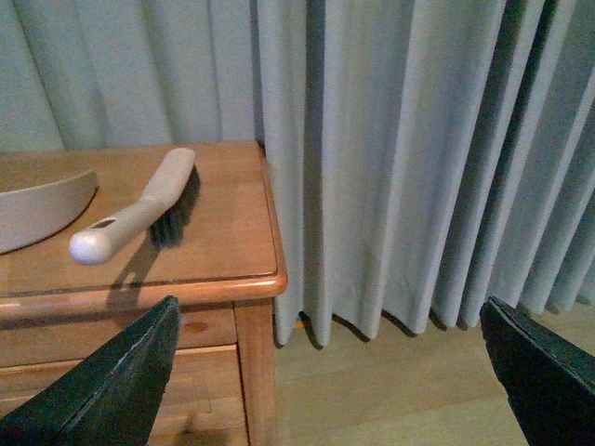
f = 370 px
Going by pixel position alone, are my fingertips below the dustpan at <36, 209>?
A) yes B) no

A)

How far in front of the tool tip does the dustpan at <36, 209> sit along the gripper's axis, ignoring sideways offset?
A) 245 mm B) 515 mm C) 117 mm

A)

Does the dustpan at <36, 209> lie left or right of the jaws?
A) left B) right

A)

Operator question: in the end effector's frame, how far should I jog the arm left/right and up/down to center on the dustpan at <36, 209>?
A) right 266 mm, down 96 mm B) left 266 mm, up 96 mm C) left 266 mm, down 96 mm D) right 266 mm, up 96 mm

C)

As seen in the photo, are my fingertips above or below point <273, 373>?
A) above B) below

A)

